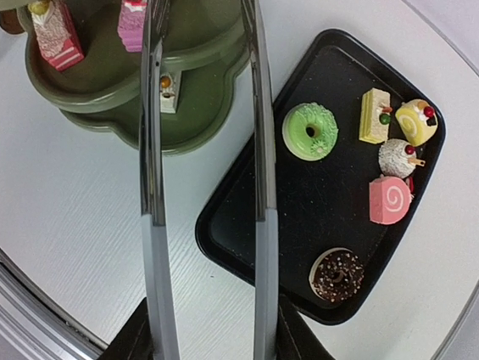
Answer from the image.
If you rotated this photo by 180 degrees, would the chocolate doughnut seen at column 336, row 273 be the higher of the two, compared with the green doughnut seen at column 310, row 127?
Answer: yes
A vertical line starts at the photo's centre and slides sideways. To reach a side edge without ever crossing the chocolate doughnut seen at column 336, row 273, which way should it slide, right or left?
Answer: left
